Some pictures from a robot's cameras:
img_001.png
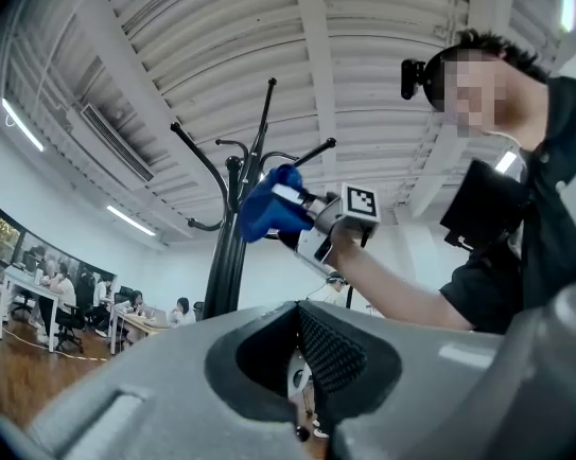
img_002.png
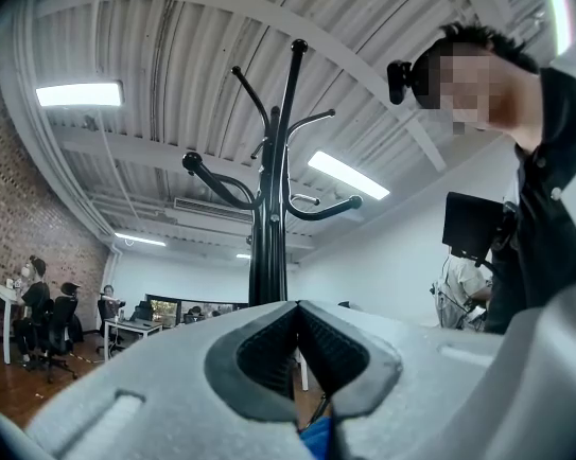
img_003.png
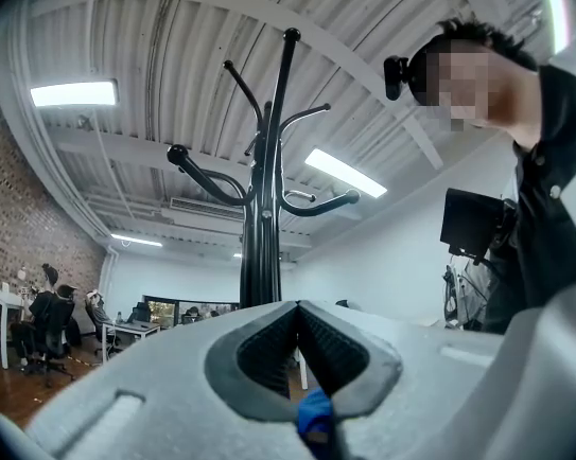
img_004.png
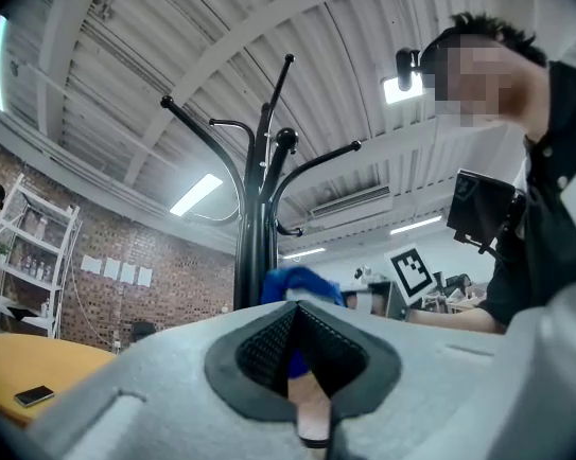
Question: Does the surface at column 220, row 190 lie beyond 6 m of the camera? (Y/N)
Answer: N

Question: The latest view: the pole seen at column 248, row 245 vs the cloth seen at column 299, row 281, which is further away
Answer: the pole

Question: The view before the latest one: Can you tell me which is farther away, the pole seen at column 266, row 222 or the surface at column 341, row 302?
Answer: the surface at column 341, row 302

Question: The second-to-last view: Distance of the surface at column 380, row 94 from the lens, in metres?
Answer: around 1.12 m

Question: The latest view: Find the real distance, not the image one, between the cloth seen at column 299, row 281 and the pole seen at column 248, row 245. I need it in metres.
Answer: around 0.09 m

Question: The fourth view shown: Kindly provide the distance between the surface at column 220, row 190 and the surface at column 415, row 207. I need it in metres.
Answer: around 4.04 m

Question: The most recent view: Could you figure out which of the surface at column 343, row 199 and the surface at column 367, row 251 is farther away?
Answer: the surface at column 367, row 251

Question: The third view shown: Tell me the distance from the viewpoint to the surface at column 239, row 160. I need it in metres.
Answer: around 2.14 m

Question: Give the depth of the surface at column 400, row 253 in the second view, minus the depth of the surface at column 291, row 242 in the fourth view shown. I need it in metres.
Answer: -2.31 m

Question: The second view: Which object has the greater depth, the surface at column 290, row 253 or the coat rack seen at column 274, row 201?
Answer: the surface at column 290, row 253

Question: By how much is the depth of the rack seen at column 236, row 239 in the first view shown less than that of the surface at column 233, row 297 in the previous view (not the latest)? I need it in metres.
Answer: 4.37 m

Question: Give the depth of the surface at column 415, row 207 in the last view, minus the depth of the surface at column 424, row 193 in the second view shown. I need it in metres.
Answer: 0.78 m

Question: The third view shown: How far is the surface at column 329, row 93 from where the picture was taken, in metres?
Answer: around 1.34 m

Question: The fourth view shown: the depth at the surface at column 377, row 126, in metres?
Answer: around 1.66 m

